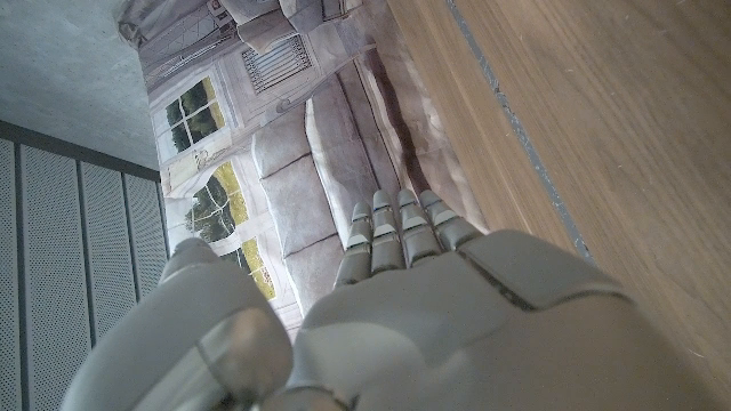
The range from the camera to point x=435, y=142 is 60.1 cm.
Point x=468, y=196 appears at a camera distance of 56.3 cm.
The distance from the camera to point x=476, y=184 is 51.7 cm.
